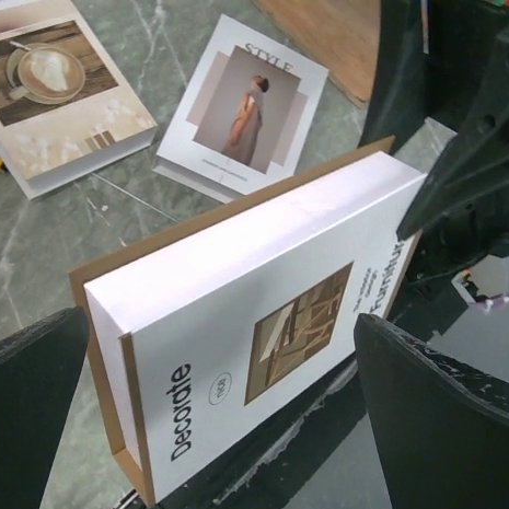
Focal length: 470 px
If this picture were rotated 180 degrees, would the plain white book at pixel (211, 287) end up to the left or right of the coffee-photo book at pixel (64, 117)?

left

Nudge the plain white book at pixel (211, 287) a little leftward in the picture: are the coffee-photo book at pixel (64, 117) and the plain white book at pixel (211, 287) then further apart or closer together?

closer together

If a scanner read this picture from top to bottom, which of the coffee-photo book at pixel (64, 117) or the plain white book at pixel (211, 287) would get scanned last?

the plain white book

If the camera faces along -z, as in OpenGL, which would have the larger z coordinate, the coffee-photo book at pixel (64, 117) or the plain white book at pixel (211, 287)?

the plain white book

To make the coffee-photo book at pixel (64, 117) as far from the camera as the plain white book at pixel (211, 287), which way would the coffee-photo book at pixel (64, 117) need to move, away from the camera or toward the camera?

toward the camera

